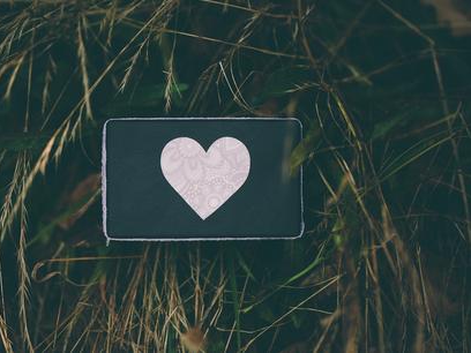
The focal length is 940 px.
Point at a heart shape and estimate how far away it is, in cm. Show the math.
Position in the image: (206, 171)
Edges: (162, 170), (248, 173)
Size in the image = √((248 − 162)² + (173 − 170)²) = 86 px
Real size ≈ 6.6 cm
Distance from the camera = focal length × real size ÷ size in the image = 940 × 6.6 ÷ 86 = 72.1 cm
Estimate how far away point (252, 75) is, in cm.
74.2
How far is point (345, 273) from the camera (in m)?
0.721
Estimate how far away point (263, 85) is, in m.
0.738
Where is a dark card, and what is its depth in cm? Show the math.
Position in the image: (200, 178)
Edges: (103, 178), (299, 180)
Size in the image = √((299 − 103)² + (180 − 178)²) = 196 px
Real size ≈ 15.1 cm
Distance from the camera = focal length × real size ÷ size in the image = 940 × 15.1 ÷ 196 = 72.4 cm
